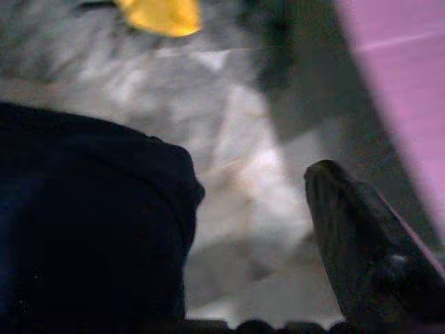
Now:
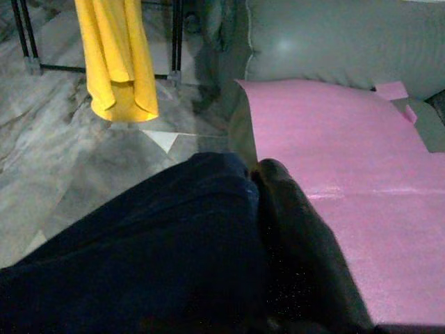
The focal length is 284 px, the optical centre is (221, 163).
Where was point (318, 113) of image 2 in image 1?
out of view
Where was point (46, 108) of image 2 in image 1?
[88, 45]
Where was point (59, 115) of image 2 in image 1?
[102, 50]
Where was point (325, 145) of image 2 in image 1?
out of view
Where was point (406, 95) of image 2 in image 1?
out of view
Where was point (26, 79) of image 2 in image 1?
[64, 21]
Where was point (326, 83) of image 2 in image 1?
out of view
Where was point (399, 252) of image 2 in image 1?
out of view
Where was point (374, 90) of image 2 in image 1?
out of view
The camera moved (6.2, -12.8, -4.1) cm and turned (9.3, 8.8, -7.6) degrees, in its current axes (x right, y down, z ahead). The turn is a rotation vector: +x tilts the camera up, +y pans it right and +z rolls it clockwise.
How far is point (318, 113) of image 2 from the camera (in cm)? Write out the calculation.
Match in image 1: out of view, so can't triangulate
Estimated depth ≈ 54.3 cm
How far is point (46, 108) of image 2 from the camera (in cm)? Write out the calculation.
Match in image 1: (88, 45)
Lens distortion: small
Corrected for the turn = (88, 45) rotated by (-9.3, -8.8, 7.6) degrees = (55, 69)
Disparity in y = 69 − 108 = -39 px
Pixels from centre = 69 − 163 = -94 px
Depth = (focal length × move down − pixels from centre × move ahead) / disparity = (284 × (-12.8) − (-94) × (-4.1)) / (-39) = (-3635.2 − 385.4) / (-39) = -4020.6 / (-39) = 103.1 cm
